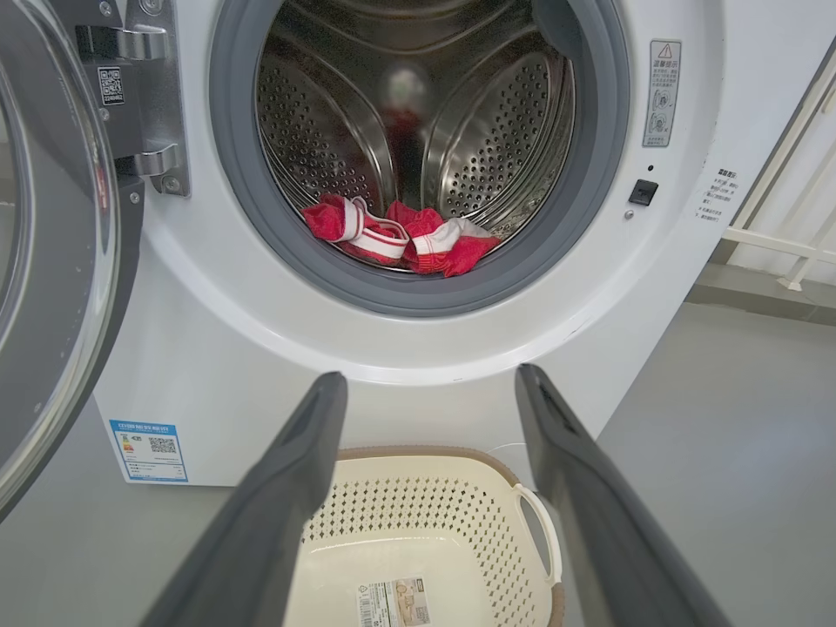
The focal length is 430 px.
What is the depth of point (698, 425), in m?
0.832
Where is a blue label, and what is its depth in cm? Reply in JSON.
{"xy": [147, 441], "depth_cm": 45.2}
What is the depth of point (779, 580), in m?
0.579
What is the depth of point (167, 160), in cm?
29.5
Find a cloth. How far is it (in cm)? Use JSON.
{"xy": [367, 236], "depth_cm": 43.8}
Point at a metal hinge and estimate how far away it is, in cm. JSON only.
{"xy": [127, 42], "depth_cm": 23.9}
